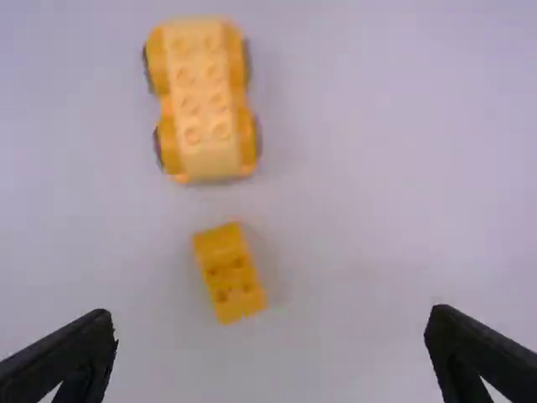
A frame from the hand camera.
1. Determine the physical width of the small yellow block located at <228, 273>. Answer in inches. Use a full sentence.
A gripper closing on the small yellow block located at <228, 273> needs an opening of about 1.2 in.
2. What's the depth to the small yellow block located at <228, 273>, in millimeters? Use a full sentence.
From the lens, the small yellow block located at <228, 273> is about 202 mm away.
